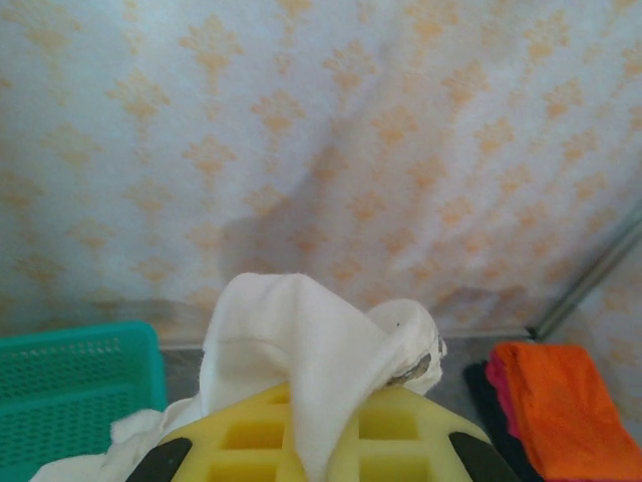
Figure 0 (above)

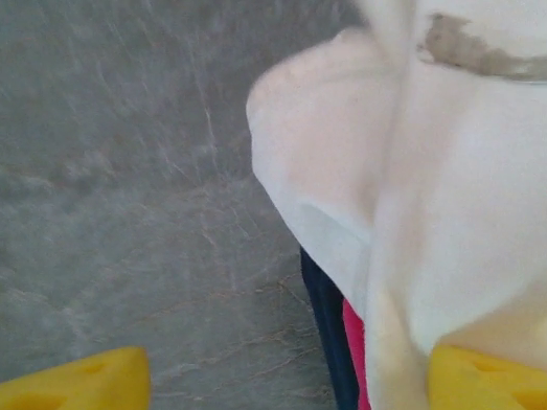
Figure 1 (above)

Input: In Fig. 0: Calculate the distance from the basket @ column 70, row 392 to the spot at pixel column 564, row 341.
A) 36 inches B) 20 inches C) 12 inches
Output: A
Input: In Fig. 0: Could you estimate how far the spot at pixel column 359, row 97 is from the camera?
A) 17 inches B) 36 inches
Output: A
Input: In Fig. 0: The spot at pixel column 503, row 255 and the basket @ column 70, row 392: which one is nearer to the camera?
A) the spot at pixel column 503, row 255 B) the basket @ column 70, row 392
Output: B
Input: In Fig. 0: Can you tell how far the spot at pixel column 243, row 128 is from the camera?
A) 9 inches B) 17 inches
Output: B
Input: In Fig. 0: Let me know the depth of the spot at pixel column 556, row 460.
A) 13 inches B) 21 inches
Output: B
